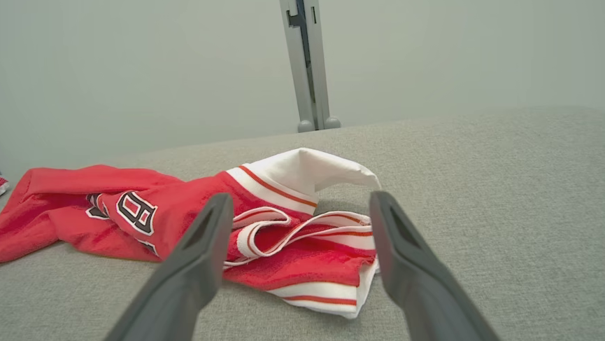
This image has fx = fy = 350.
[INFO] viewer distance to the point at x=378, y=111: 87.2 cm
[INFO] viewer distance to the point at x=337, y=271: 23.3 cm
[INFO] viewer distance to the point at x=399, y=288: 8.5 cm
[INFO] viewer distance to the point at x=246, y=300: 26.2 cm
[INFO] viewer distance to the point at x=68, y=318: 27.2 cm
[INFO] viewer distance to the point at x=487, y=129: 44.8 cm
